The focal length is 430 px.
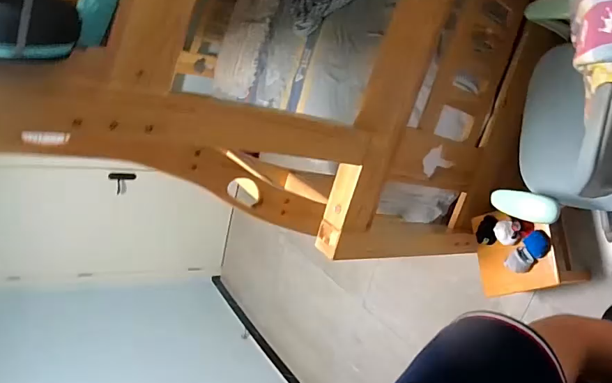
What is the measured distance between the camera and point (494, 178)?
124.0 cm

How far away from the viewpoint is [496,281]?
1.218 metres

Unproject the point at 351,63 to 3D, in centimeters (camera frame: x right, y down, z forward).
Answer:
(16.9, -52.9, 170.7)

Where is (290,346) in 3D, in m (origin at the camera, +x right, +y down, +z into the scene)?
(-0.118, 0.923, 2.477)

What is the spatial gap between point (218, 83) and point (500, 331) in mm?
2612

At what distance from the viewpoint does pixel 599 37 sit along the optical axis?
0.501 meters

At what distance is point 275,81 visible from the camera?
2.202 metres

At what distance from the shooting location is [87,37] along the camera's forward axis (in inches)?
23.83

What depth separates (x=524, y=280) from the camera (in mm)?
1133

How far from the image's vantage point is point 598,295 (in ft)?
3.837

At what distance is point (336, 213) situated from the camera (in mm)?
1017

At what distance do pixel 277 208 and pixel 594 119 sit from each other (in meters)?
0.748

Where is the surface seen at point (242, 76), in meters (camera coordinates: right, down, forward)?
(-0.391, -0.673, 2.441)

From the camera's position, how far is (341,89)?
1.728 metres
